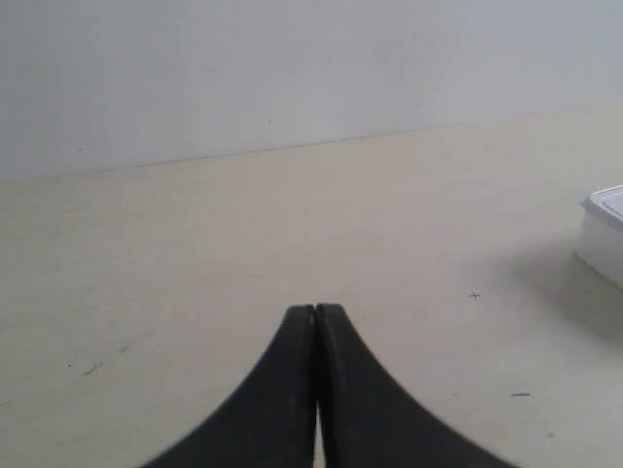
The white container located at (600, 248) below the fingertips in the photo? No.
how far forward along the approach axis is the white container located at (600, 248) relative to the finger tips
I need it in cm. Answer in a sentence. Measured along the approach axis, the fingertips are short of the white container located at (600, 248) by 31.6 cm.
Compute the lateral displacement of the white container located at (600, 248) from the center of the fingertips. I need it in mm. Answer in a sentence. To line the gripper up with the white container located at (600, 248), it needs to move 273 mm right.
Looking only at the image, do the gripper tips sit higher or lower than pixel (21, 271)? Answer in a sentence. The gripper tips are lower in the image.
